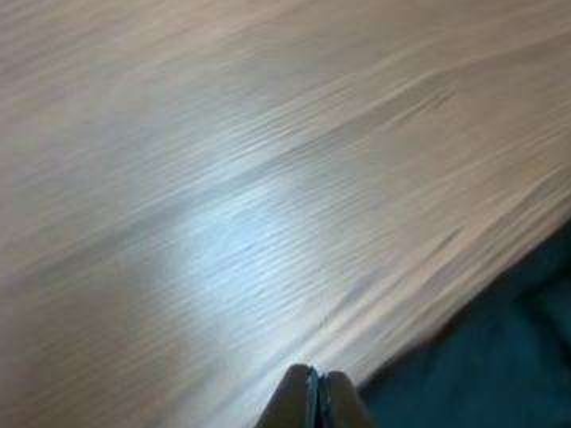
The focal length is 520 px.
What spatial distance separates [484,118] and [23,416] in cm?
33.4

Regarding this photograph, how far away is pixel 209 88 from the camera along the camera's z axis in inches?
12.52

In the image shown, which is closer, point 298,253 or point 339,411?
point 339,411

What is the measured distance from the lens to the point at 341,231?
1.059 feet

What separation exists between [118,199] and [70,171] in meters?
0.030

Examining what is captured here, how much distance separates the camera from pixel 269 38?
0.331 meters

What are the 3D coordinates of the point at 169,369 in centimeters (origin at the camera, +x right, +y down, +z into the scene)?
(-6.4, 8.6, 29.1)

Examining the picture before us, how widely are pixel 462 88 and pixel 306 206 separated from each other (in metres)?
0.144

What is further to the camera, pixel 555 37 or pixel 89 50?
pixel 555 37

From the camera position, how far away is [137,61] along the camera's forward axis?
12.25 inches

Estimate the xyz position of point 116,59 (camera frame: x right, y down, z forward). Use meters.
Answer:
(-0.098, -0.091, 0.309)

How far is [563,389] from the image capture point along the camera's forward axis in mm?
315

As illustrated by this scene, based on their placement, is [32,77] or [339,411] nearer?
[339,411]

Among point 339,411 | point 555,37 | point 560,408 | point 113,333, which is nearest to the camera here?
point 339,411

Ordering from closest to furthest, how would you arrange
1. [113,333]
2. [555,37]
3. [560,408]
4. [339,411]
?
[339,411], [113,333], [560,408], [555,37]

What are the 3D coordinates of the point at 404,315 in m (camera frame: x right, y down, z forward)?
(0.076, 0.064, 0.324)

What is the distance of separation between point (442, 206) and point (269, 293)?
0.130 m

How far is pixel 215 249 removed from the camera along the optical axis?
30.5cm

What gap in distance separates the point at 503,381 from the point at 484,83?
0.666 ft

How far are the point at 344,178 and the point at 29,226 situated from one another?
0.598ft

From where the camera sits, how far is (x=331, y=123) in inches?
13.05

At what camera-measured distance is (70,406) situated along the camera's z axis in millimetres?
279

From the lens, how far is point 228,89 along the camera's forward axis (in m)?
0.320
